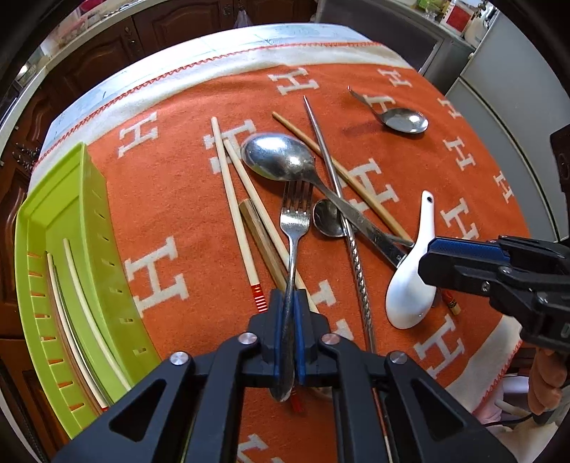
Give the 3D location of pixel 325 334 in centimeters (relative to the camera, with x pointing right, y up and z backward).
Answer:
(1.7, -3.8, -8.2)

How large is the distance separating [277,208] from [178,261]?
0.08 metres

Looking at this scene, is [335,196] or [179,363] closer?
[179,363]

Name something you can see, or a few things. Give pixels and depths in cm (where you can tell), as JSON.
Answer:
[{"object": "steel fork", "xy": [295, 217], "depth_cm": 14.9}, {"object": "large steel spoon", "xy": [281, 158], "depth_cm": 14.7}, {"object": "small steel spoon", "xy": [329, 219], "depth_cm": 14.7}, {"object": "green tray", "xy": [53, 221]}, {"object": "twisted steel chopstick", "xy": [352, 245], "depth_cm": 14.4}]

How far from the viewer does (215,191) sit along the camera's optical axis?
153 mm

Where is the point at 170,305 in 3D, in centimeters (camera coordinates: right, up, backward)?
(-7.6, -4.3, -12.9)

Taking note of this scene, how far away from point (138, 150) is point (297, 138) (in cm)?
14.9

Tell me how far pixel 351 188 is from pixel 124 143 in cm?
22.1

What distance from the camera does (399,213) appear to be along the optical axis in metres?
0.16

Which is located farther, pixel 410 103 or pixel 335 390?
pixel 410 103

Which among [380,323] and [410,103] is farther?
[410,103]

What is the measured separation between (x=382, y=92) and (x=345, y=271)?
235 millimetres

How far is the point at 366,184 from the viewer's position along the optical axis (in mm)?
164

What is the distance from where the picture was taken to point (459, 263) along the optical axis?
0.08m

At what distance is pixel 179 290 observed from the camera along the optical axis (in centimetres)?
13.2

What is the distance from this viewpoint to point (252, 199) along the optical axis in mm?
150

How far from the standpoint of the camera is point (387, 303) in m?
0.14

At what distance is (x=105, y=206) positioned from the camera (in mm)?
136
